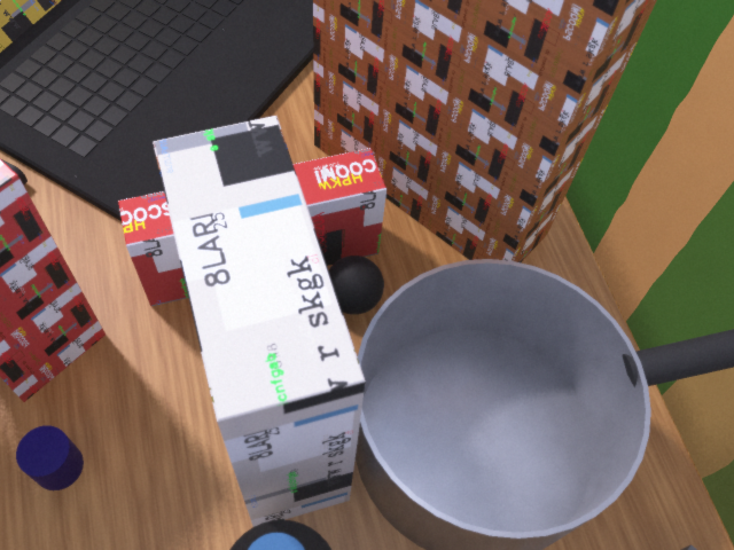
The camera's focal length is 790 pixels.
depth of the pot at pixel (518, 402)
Use a full sentence. The depth at the pot at pixel (518, 402) is 551 millimeters.
Depth to the cylinder at pixel (49, 457), please. Use a full sentence. The estimated depth of the cylinder at pixel (49, 457) from the camera is 484 millimeters.
Which is nearer to the camera, would you say: the spot at (189, 429) or the spot at (271, 358)? Use a full sentence. In the depth comparison of the spot at (189, 429) and the spot at (271, 358), the closer one is the spot at (271, 358).
How far is the ball at pixel (357, 284) from me, looking through this camera? Use a full sentence. The distance from the camera to the ball at pixel (357, 284) is 548 millimeters.
Which has the larger depth value, the spot at (565, 211) or the spot at (415, 18)? Use a full sentence. Checking the spot at (565, 211) against the spot at (415, 18), the farther from the camera turns out to be the spot at (565, 211).
Let me know the depth of the spot at (88, 62). Use a full sentence. In camera coordinates, the spot at (88, 62) has a depth of 673 millimeters.
Report the depth value at the spot at (640, 492). Use a full sentence. The camera sees the spot at (640, 492) at a depth of 529 millimeters.
